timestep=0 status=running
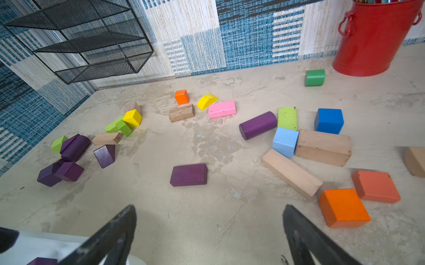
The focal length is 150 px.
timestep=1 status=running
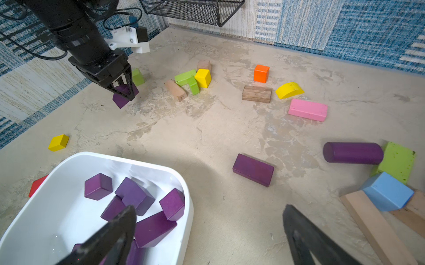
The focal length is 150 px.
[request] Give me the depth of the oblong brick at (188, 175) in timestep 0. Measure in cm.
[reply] 24 cm
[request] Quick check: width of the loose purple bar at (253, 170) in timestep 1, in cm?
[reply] 3 cm
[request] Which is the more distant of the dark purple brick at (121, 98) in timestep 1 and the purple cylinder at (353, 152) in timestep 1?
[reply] The dark purple brick
